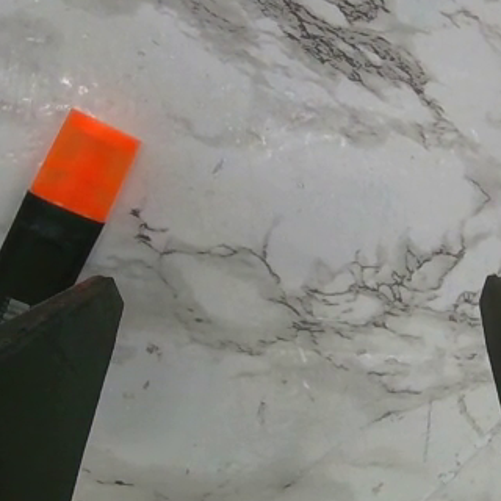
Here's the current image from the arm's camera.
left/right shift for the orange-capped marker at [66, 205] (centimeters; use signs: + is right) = -8
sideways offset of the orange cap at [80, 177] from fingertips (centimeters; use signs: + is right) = -8
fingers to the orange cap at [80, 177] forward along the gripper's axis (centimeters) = 6
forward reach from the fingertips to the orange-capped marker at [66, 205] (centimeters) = 5
